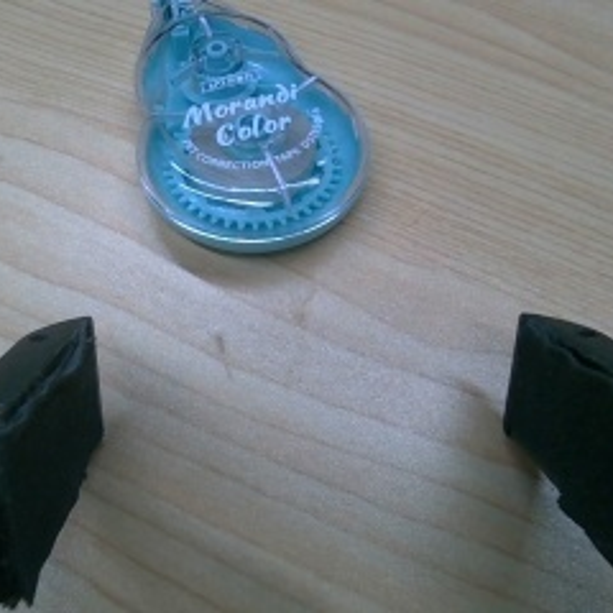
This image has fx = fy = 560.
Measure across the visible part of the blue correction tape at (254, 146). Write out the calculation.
Actual size ≈ 5.1 cm
Opposite edges: (144, 126), (361, 126)
Size in the image = 361 − 144 = 217 px
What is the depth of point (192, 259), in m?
0.122
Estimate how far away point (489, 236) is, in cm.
12.5
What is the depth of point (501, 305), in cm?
11.7
